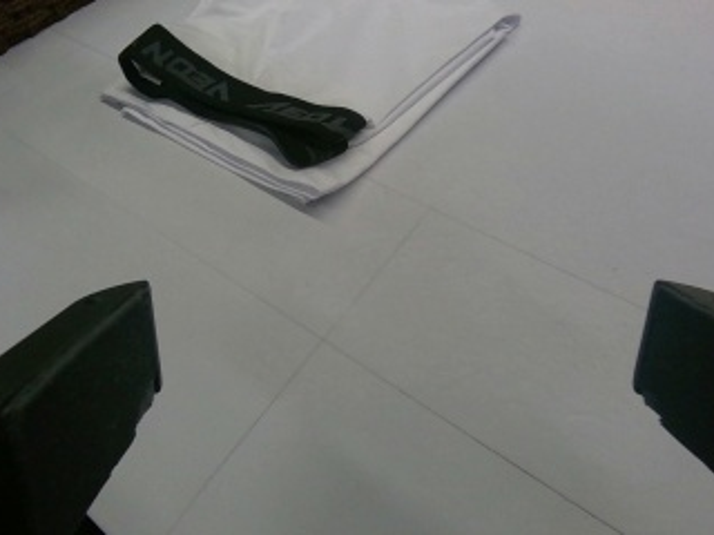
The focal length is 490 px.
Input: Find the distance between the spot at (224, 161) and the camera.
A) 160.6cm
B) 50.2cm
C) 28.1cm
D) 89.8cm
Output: C
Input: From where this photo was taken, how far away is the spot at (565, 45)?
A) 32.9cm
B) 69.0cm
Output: A
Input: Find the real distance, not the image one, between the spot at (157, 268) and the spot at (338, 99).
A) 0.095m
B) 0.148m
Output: B
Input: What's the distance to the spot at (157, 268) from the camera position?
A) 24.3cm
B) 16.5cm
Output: A
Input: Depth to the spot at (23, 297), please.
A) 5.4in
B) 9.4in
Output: B
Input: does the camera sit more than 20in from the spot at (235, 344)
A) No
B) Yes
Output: A
